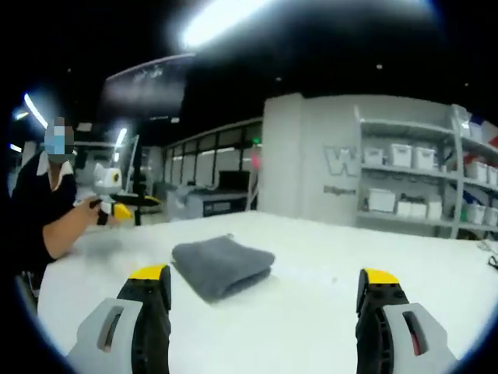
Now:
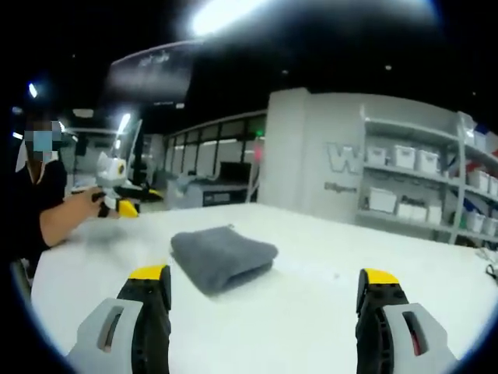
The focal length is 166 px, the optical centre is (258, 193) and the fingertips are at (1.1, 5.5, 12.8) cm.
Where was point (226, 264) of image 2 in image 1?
[226, 272]
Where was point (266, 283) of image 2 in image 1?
[265, 289]
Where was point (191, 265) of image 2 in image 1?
[192, 274]
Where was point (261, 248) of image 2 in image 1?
[259, 256]
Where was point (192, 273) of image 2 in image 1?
[194, 282]
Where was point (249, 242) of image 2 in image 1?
[248, 251]
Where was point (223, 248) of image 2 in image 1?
[223, 257]
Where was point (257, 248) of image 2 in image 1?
[256, 255]
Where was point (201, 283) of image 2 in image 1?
[203, 291]
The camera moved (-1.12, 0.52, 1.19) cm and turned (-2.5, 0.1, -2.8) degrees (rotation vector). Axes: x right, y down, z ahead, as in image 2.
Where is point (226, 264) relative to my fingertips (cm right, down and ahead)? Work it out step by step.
Same point in image 1: (226, 272)
Lens distortion: small
With the camera's turn undone = (226, 272) rotated by (2.5, -0.1, 2.8) degrees = (223, 262)
Shift in x = 223 − 226 = -3 px, too small to triangulate
Estimated depth ≈ 26.0 cm
Right of the camera ≈ -5.4 cm
Down from the camera ≈ 12.1 cm
Offset = (right, down, depth) − fingertips = (-5.4, 12.1, 26.0) − (1.1, 5.5, 12.8) = (-6.5, 6.6, 13.2) cm
Would the fingertips close on that exact spot? no
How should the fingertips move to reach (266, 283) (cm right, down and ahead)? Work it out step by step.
Same point in image 1: (265, 289)
Lens distortion: too large to triangulate
Estimated depth ≈ 29.0 cm
Right of the camera ≈ 1.6 cm
Down from the camera ≈ 17.6 cm
Offset = (right, down, depth) − fingertips = (1.6, 17.6, 29.0) − (1.1, 5.5, 12.8) = (0.5, 12.1, 16.2) cm
Would the fingertips close on that exact spot? no
